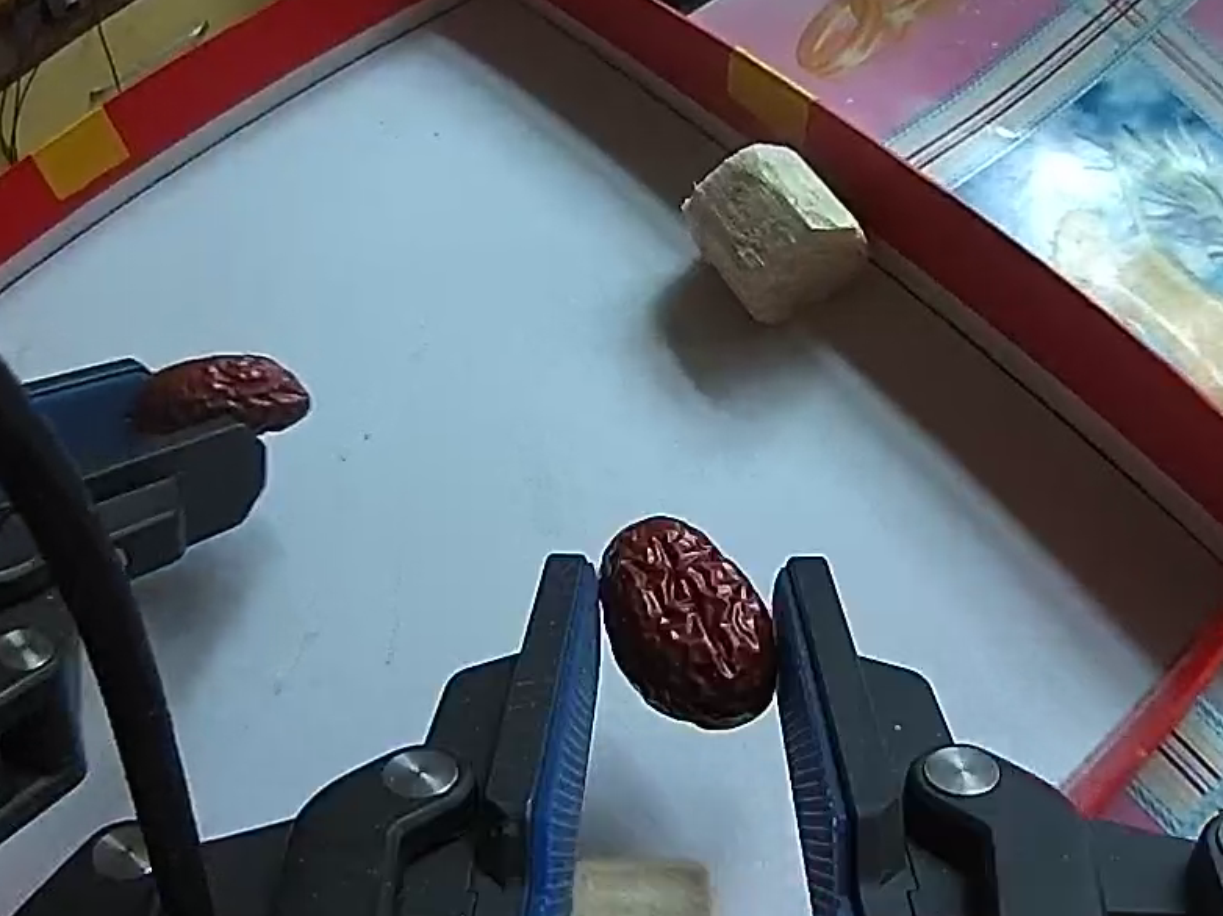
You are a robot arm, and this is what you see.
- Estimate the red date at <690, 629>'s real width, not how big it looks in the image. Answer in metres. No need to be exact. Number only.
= 0.02
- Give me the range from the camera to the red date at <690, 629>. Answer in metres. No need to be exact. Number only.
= 0.11
